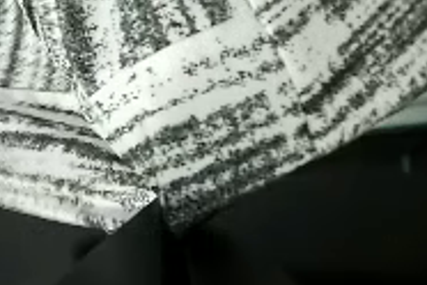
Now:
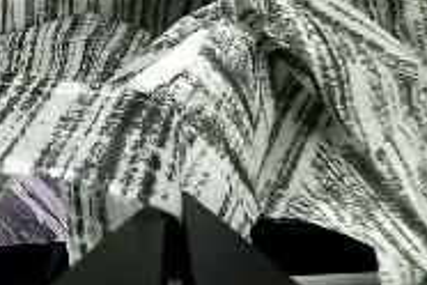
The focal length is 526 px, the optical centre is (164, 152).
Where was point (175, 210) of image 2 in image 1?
moved
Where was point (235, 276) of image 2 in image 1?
on the gripper
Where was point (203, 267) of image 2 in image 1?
on the gripper
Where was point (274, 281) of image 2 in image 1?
on the gripper
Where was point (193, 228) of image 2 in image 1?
on the gripper
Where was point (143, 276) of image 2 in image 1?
on the gripper
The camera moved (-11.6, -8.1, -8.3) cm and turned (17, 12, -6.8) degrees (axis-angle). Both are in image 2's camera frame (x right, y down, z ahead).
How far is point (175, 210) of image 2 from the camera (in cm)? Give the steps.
Same point in image 1: it moved, so can't triangulate
Depth ≈ 14.2 cm
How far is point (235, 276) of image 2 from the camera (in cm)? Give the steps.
Same point in image 1: it moves with the camera, so can't triangulate
Depth ≈ 10.6 cm
